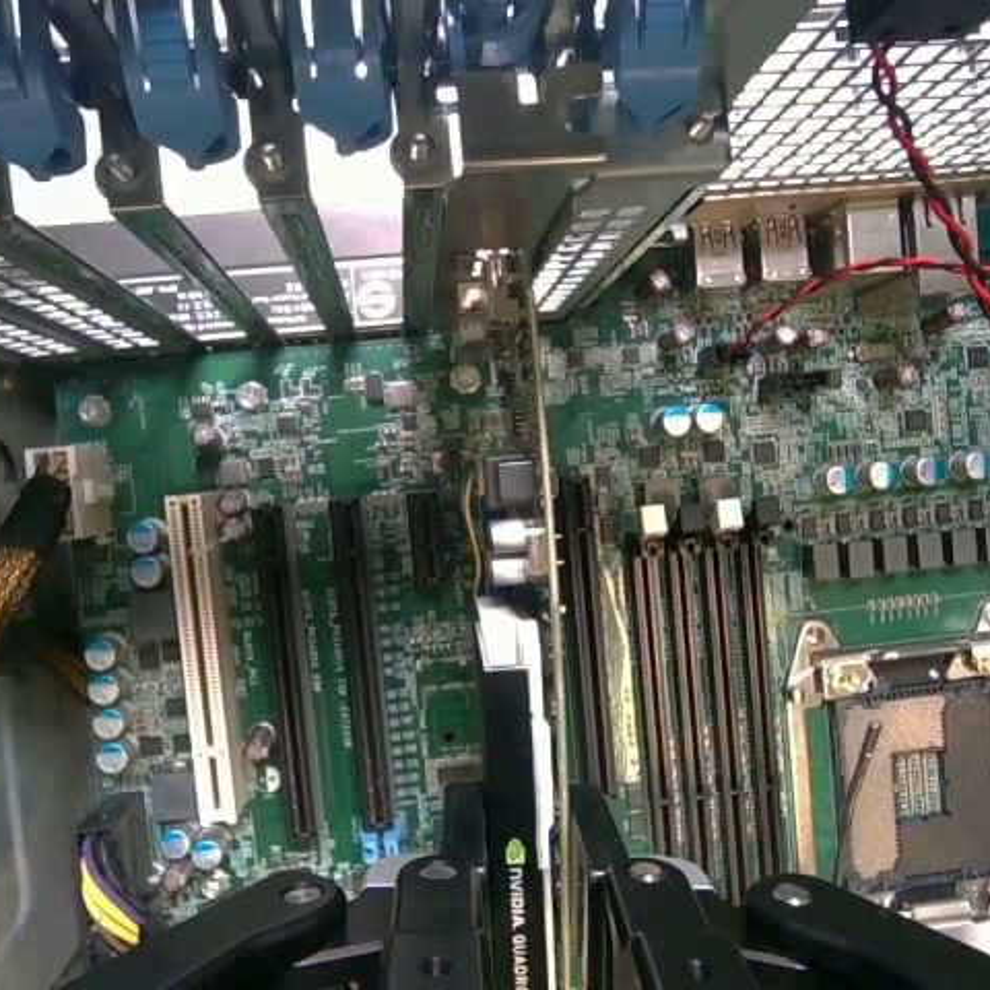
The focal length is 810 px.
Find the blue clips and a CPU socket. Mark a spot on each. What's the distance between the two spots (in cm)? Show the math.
Blue clips: at (178, 83), depth ~ 9.6 cm
CPU socket: at (912, 762), depth ~ 23.4 cm
Gap in the image plane ~ 20.7 cm
Depth gap = 23.4 - 9.6 = 13.8 cm
Distance = sqrt(gap in the image plane**2 + depth gap**2) = sqrt(20.7**2 + 13.8**2) = 24.9 cm
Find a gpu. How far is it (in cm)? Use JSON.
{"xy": [516, 681], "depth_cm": 13.3}
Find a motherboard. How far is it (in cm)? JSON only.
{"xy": [427, 413], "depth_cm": 22.4}
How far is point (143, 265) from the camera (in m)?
0.139
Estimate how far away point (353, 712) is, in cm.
22.3
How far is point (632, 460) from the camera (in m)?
0.229
